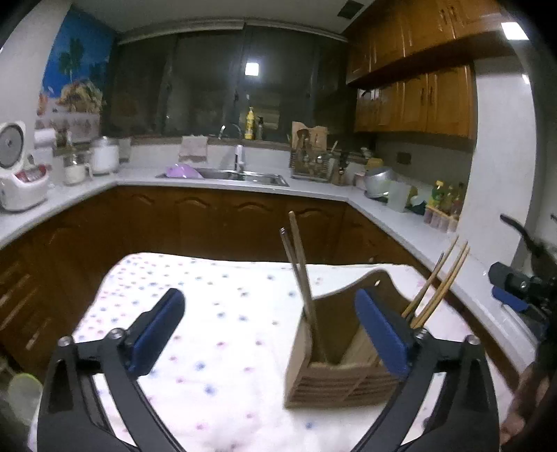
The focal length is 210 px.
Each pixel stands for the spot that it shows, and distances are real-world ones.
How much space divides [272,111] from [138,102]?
1261mm

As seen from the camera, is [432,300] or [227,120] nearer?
[432,300]

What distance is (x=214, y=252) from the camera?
1.281 metres

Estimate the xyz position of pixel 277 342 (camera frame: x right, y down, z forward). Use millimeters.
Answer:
(15, 179, 305)

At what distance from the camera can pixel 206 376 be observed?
0.753 feet

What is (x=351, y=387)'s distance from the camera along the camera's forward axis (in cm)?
17.4

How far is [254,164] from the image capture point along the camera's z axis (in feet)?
5.279

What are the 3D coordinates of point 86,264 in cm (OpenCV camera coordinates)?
(-97.0, 19.4, 83.2)

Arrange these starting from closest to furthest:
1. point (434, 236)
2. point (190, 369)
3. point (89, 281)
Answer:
1. point (190, 369)
2. point (434, 236)
3. point (89, 281)

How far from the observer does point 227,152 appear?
1571mm

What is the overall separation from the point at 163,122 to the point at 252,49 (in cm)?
103.5

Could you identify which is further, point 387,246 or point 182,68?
point 182,68

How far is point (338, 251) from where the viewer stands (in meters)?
1.267

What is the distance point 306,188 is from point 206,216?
1.985 ft

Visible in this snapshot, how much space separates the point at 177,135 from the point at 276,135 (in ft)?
2.769

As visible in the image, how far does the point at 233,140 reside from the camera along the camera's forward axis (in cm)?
154.2

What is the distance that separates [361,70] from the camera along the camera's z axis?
116.6 cm
